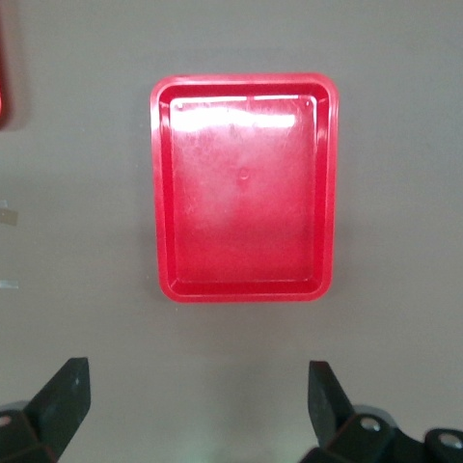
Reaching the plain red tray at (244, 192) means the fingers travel 4.1 centimeters to the right, 7.4 centimeters up and 42.0 centimeters forward.
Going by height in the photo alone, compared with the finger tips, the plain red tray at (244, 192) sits higher.
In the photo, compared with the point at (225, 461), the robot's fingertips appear higher.
